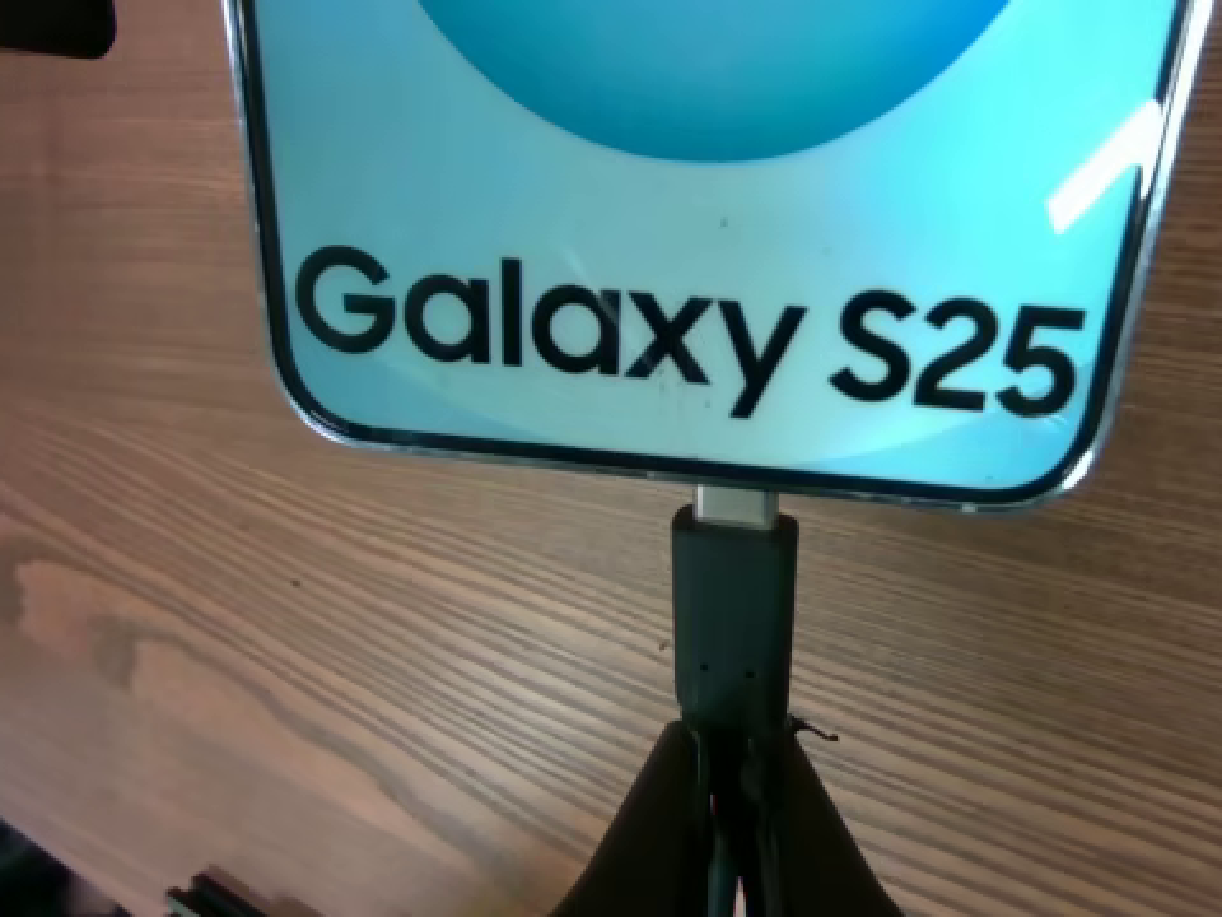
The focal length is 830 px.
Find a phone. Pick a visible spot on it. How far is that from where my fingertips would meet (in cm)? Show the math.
Where the fingertips would meet: pixel (728, 759), depth ~ 9.5 cm
Phone: pixel (714, 243), depth ~ 6.2 cm
Ahead = object depth - fingertip depth = 6.2 - 9.5 = -3.3 cm
Right of the fingertips ~ -0.1 cm
Down from the fingertips ~ -5.1 cm
Distance = sqrt(ahead**2 + right**2 + down**2) = sqrt((-3.3)**2 + (-0.1)**2 + (-5.1)**2) = 6.1 cm
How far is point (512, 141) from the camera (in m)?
0.062
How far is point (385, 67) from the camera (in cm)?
6.1
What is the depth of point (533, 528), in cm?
31.4
